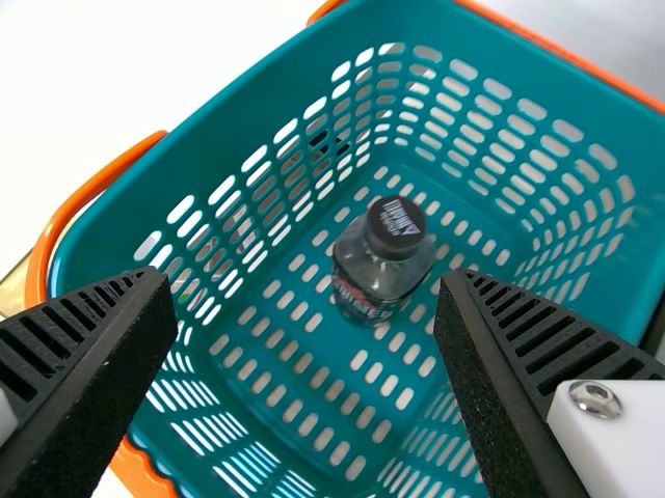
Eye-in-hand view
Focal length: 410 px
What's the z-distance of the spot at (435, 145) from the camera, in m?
0.430 m
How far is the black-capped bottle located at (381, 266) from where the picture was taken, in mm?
270 mm
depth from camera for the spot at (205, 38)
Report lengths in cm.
51.3 cm
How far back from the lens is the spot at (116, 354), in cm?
8.3 cm
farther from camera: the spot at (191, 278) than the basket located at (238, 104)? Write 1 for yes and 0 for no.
1
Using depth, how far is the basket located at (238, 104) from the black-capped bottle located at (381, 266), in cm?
13.8 cm
